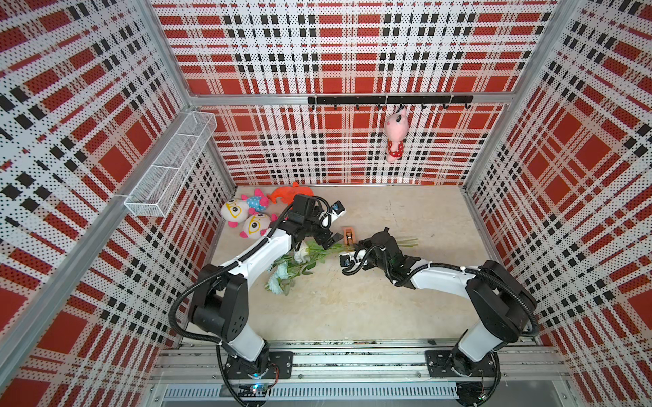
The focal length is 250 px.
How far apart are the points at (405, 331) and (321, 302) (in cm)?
29.9
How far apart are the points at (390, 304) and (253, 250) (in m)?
0.558
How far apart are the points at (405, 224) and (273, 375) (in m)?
0.741
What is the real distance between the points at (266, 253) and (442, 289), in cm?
40.7
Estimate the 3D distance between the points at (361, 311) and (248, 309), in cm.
47.3
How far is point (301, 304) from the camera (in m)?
0.879
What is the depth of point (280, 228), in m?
0.627
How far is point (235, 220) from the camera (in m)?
1.049
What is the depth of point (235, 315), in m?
0.451
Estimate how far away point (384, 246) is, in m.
0.675
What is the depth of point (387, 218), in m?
1.119
